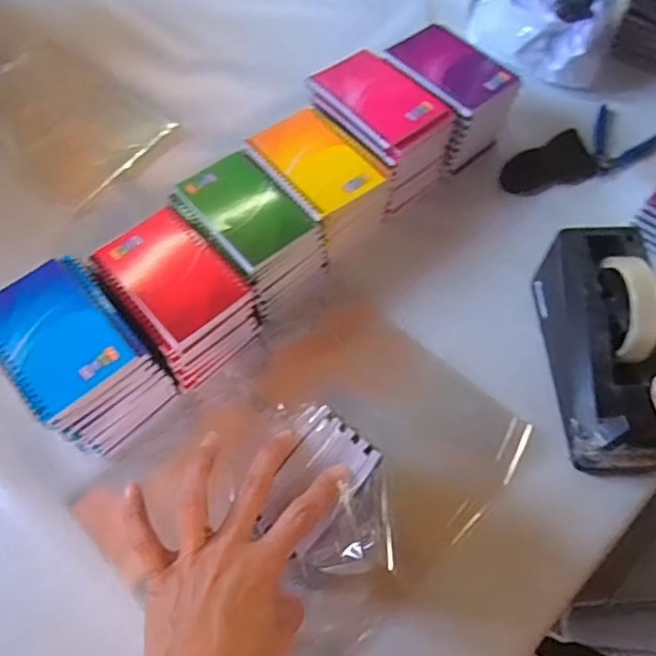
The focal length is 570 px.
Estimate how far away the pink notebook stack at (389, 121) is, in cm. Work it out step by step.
Endpoints: (349, 55), (434, 181)
Actual span: about 17.1 cm
Span in the image = sqrt((434 - 349)^2 + (181 - 55)^2) = 152 px
Distance from the camera = focal length * actual span / span in the image = 570 * 17.1 / 152 = 64.1 cm
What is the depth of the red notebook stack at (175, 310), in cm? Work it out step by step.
Endpoints: (135, 225), (232, 359)
Actual span: about 15.7 cm
Span in the image = sqrt((232 - 135)^2 + (359 - 225)^2) = 165 px
Distance from the camera = focal length * actual span / span in the image = 570 * 15.7 / 165 = 54.2 cm
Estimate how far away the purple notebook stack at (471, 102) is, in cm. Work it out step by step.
Endpoints: (430, 24), (494, 144)
Actual span: about 15.8 cm
Span in the image = sqrt((494 - 430)^2 + (144 - 24)^2) = 136 px
Distance from the camera = focal length * actual span / span in the image = 570 * 15.8 / 136 = 66.2 cm
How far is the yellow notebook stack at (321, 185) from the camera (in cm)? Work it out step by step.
Endpoints: (282, 119), (372, 232)
Actual span: about 15.2 cm
Span in the image = sqrt((372 - 282)^2 + (232 - 119)^2) = 144 px
Distance from the camera = focal length * actual span / span in the image = 570 * 15.2 / 144 = 60.2 cm
